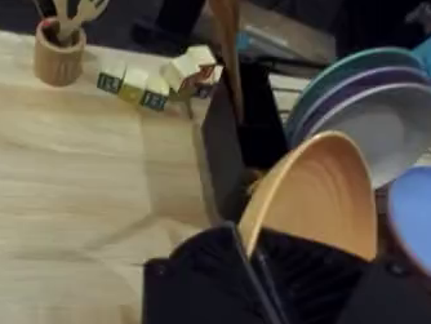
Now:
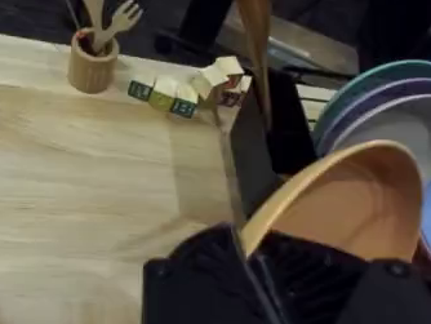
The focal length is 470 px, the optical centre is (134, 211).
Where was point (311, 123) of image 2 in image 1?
[284, 114]
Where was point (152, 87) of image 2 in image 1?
[122, 79]
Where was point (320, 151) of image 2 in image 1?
[293, 143]
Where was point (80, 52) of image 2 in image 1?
[45, 42]
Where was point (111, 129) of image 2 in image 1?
[80, 124]
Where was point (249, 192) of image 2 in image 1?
[222, 188]
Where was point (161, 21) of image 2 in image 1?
[140, 10]
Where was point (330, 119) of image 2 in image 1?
[304, 110]
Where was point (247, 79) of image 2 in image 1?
[218, 69]
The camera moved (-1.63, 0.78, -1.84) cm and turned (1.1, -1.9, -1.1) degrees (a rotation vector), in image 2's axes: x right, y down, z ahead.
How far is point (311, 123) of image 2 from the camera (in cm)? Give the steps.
Match in image 1: (284, 114)
Lens distortion: small
Corrected for the turn = (284, 114) rotated by (-1.1, 1.9, 1.1) degrees = (303, 125)
Parallax in x = 303 - 311 = -8 px, too small to triangulate
Depth ~ 69.2 cm
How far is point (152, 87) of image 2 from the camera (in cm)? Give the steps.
Match in image 1: (122, 79)
Lens distortion: small
Corrected for the turn = (122, 79) rotated by (-1.1, 1.9, 1.1) degrees = (140, 89)
Parallax in x = 140 - 152 = -12 px
Pixels from centre = 140 - 134 = 6 px
Depth = (focal length * move right - pixels from centre * move ahead) / parallax = (470 * (-1.63) - 6 * (-1.84)) / (-12) = (-766.1 - (-11.04)) / (-12) = -755.06 / (-12) = 62.9 cm
